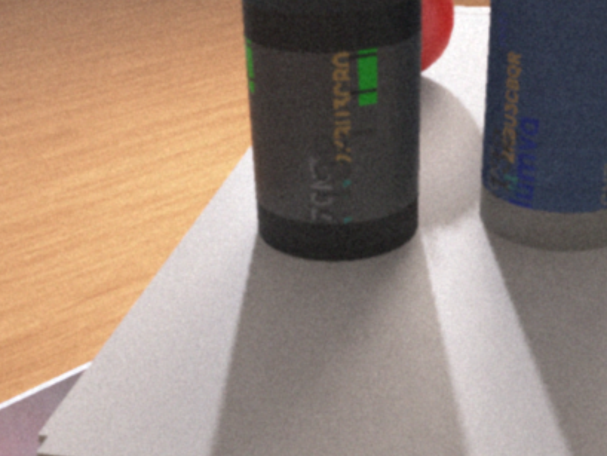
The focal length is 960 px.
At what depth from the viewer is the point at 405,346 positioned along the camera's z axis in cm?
28.9

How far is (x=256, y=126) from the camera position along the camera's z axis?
333mm

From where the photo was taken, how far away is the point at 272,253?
0.345 m

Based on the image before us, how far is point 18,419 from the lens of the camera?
1.206 meters

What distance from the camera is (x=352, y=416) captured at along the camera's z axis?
260 mm

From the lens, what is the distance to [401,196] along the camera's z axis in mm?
336

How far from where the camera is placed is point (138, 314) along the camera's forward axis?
1.022 ft
